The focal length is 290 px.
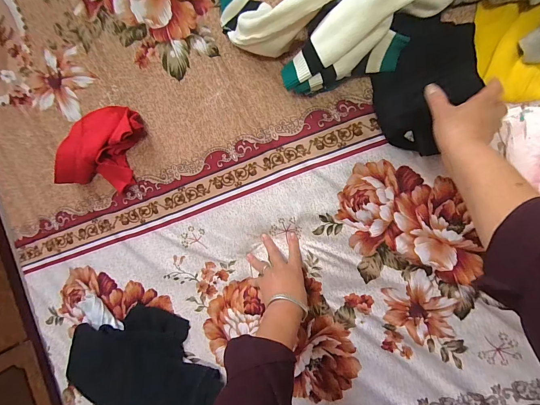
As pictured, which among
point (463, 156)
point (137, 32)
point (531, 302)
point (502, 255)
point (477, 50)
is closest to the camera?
point (531, 302)

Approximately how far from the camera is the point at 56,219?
1.901 ft

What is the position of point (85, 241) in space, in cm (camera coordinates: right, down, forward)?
(-35.9, 7.7, 57.1)

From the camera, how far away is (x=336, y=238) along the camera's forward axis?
515mm

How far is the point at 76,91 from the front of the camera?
22.07 inches

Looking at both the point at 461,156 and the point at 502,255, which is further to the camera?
the point at 461,156

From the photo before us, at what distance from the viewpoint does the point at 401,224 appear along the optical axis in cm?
49.4

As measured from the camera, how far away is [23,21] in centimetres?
57.3

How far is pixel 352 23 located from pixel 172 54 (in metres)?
0.335

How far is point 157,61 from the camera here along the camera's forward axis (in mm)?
551

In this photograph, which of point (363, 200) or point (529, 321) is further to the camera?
point (363, 200)

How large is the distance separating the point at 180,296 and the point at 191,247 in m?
0.094

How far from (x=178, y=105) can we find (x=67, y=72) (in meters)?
0.227

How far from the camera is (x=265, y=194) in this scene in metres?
0.533

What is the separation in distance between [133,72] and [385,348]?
2.202 ft

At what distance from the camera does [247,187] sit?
539 millimetres

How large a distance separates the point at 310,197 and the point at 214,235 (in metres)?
0.192

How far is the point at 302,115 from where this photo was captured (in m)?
0.512

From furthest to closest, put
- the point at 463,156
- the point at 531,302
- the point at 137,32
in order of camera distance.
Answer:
the point at 137,32 → the point at 463,156 → the point at 531,302

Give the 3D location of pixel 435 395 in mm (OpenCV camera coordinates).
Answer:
(271, 317, 479)

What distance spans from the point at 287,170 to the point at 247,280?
220 mm

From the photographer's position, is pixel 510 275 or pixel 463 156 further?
pixel 463 156

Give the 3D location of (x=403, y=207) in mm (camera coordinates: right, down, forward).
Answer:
(225, 9, 493)
